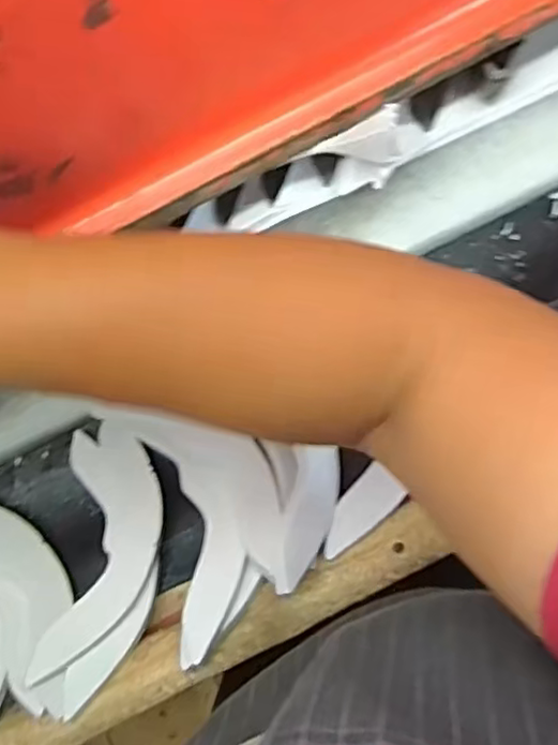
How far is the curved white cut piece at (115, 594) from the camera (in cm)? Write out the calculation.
Opposite edges: (120, 427), (65, 720)
Real size: about 20.9 cm
Size in pixels = sqrt((120 - 65)^2 + (720 - 427)^2) = 298 px
Focal length: about 690 px
Distance from the camera = focal length * real size / size in pixels = 690 * 20.9 / 298 = 48.4 cm
